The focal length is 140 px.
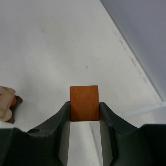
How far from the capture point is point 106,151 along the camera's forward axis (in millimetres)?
92

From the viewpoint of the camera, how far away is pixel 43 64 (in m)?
0.41

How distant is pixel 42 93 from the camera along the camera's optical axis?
368 mm

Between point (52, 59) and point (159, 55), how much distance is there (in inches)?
12.72

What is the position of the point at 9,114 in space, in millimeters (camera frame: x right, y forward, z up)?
(-145, 272, -63)

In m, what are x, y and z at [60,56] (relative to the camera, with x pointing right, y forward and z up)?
(-0.070, 0.427, 0.082)

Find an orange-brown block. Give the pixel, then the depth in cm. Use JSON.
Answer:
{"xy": [84, 102], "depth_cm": 14.2}

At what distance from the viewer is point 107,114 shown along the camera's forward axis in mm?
101

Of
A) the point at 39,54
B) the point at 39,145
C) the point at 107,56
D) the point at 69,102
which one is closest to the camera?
the point at 39,145

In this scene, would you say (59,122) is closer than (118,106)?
Yes

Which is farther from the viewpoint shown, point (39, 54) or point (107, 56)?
point (107, 56)

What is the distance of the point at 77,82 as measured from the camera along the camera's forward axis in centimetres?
39.5

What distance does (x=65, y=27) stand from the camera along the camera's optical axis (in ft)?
1.59

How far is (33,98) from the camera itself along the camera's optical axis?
14.13 inches

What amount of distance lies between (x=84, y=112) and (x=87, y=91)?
0.02 m

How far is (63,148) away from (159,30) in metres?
0.41

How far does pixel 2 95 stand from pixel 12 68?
18.5cm

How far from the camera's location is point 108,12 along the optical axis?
0.55 m
